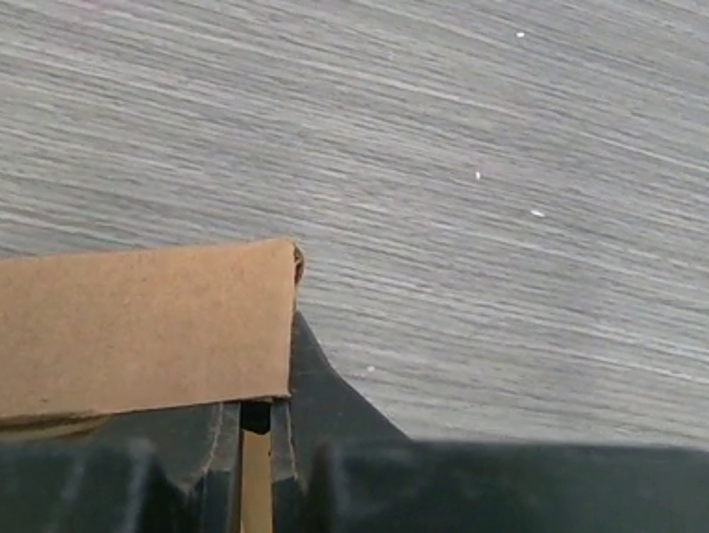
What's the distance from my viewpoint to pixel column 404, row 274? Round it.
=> 0.20 meters
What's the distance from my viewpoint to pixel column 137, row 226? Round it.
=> 0.18 meters
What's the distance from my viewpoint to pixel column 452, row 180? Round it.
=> 0.22 meters
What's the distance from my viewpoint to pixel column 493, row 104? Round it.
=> 0.23 meters
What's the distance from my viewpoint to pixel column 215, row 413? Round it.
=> 0.09 meters
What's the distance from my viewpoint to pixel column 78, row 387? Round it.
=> 0.10 meters
